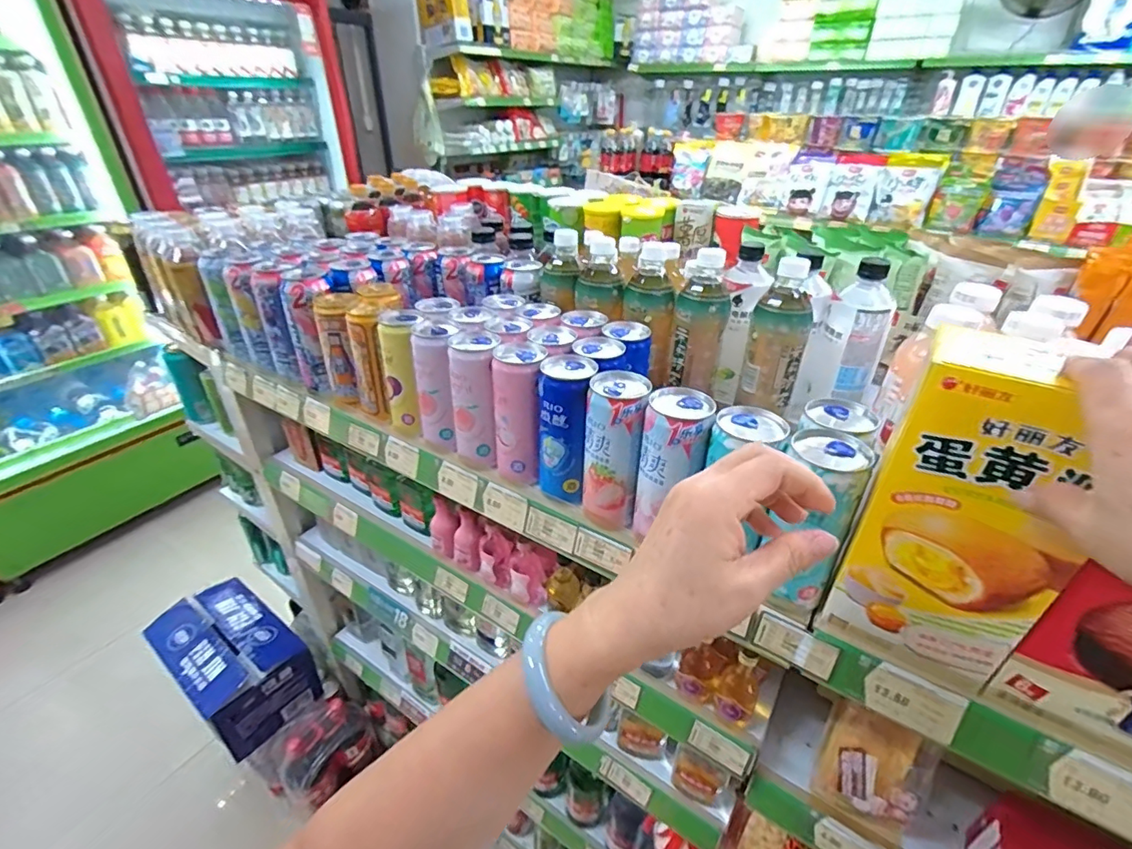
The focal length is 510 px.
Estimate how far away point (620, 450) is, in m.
0.454
